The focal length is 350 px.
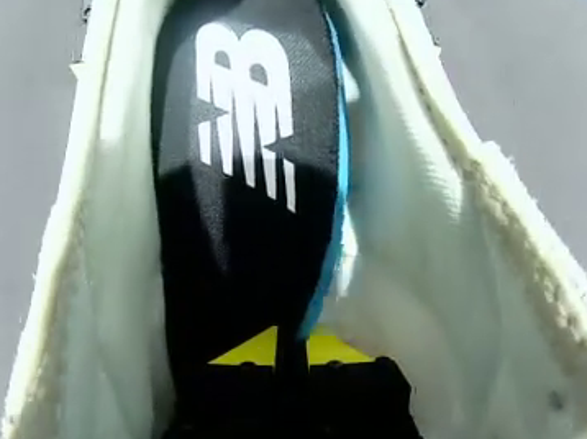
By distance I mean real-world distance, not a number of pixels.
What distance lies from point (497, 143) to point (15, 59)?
27.6 centimetres

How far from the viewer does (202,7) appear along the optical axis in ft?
0.29

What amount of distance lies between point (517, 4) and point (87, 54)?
0.779 feet

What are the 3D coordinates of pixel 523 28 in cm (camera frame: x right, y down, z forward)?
(14.3, -11.6, 15.5)

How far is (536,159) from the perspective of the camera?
149 millimetres

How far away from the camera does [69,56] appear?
144 millimetres

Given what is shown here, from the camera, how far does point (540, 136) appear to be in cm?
15.0

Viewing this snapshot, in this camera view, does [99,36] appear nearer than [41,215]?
Yes

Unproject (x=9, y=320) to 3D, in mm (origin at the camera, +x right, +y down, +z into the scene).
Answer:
(-149, 55, 131)

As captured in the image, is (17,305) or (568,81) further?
(568,81)

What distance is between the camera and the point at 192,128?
0.10m

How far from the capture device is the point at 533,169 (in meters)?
0.15

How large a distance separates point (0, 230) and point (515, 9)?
328 millimetres

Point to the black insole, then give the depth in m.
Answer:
(241, 151), 0.097 m

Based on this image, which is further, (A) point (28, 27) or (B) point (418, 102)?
(A) point (28, 27)

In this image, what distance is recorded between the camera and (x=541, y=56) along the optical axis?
15.4cm

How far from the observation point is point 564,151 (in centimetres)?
15.0

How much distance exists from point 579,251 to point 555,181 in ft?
0.14

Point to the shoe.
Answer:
(481, 267)
